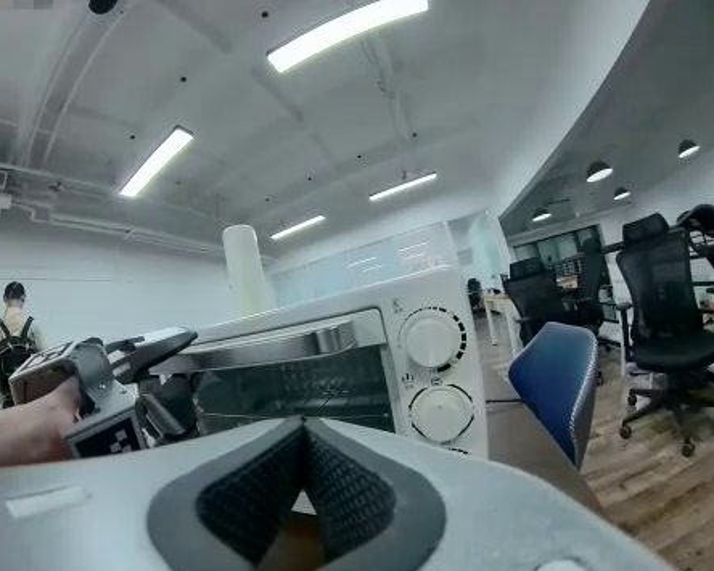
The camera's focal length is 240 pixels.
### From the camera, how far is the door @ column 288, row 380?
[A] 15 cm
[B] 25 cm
B

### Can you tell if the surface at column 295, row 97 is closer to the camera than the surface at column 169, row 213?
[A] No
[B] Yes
B

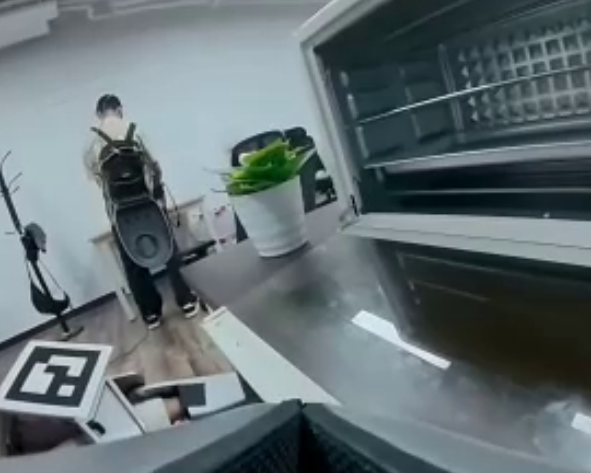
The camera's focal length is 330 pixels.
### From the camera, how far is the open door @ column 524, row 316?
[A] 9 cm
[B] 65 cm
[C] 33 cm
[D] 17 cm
D

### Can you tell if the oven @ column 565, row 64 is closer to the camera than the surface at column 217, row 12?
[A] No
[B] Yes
B

